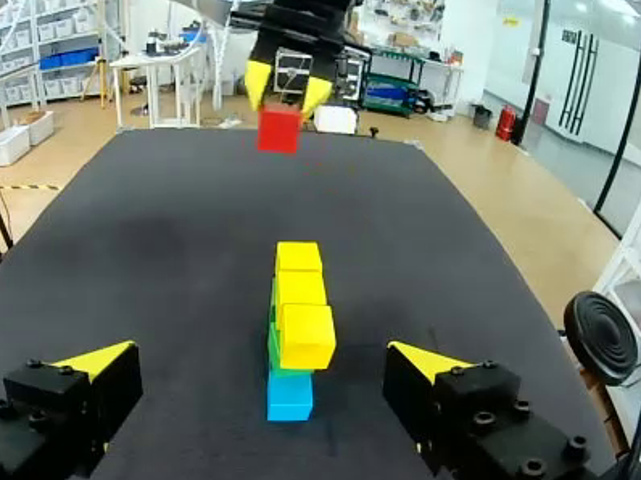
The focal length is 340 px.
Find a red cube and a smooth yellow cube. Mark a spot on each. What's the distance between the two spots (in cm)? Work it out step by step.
Red cube: pixel (281, 120), depth: about 23.8 cm
Smooth yellow cube: pixel (308, 332), depth: about 19.2 cm
Gap across the image: about 14.0 cm
Depth gap = 23.8 - 19.2 = 4.6 cm
Straight-line distance = sqrt(gap across the image^2 + depth gap^2) = sqrt(14.0^2 + 4.6^2) = 14.7 cm
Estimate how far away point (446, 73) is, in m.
3.893
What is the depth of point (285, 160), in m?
0.595
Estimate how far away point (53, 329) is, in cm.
26.8
